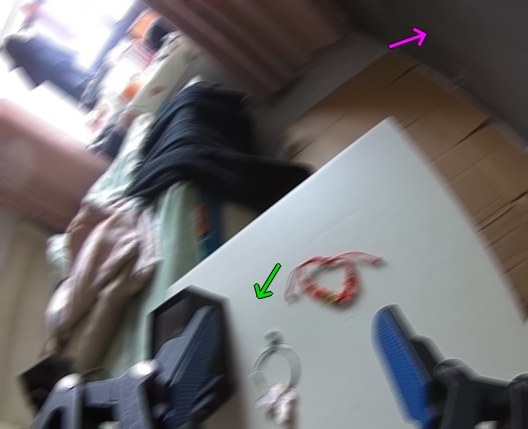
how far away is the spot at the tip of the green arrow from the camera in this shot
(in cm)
30.7 centimeters
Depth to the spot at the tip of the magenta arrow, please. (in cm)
63.7 centimeters
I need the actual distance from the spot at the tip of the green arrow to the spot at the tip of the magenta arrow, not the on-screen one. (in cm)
87.8 centimeters
